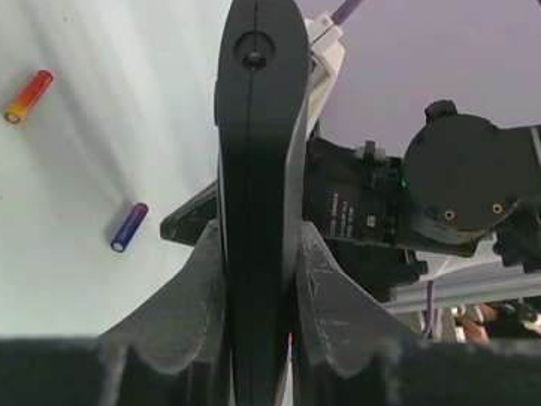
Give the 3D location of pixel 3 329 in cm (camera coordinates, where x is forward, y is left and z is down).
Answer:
(30.1, 13.5, 6.3)

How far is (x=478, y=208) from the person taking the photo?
0.279m

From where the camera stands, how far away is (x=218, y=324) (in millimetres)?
88

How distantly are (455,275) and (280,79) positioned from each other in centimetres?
86.1

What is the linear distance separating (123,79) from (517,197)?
29.2 centimetres

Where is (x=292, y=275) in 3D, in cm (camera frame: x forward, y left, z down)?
(10.6, -0.4, 1.3)

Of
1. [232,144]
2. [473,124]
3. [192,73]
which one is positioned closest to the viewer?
[232,144]

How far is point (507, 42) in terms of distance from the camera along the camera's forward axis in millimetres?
724

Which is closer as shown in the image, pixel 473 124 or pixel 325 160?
pixel 473 124

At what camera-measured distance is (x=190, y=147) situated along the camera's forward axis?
1.682ft

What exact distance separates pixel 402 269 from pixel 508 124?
366 millimetres

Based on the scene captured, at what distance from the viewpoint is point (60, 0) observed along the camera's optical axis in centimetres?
38.3

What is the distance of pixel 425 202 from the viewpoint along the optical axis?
0.925 feet

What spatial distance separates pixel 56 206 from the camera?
34.9cm

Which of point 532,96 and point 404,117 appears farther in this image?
point 404,117

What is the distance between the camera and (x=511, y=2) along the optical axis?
2.299ft

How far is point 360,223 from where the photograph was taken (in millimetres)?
351

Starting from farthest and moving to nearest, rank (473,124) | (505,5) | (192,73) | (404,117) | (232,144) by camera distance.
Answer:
(404,117)
(505,5)
(192,73)
(473,124)
(232,144)

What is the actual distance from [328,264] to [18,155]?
0.266 m

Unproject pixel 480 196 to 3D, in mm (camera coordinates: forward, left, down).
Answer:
(279, -100, -4)

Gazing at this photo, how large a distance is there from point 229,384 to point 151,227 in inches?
13.34

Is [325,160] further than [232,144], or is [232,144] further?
[325,160]

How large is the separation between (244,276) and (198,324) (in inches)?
0.52
